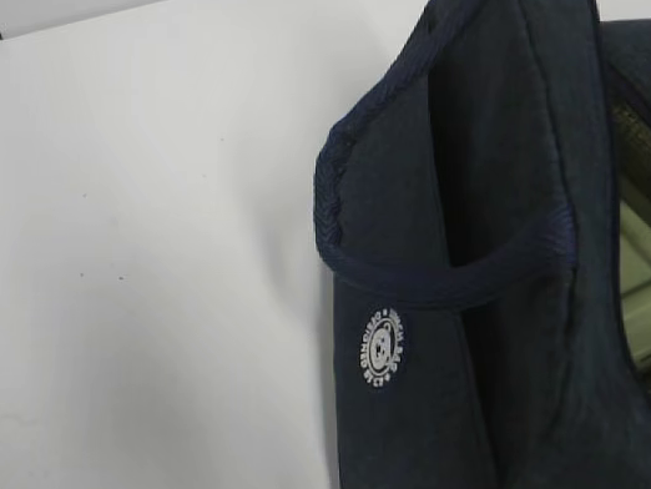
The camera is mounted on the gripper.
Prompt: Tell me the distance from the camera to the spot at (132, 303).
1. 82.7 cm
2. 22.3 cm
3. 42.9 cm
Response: 2

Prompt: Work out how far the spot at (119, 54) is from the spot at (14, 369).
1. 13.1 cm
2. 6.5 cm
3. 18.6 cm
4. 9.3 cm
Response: 1

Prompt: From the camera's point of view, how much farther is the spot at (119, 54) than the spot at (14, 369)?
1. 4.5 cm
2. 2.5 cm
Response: 1

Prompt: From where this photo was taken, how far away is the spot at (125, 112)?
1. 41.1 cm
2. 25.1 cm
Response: 2

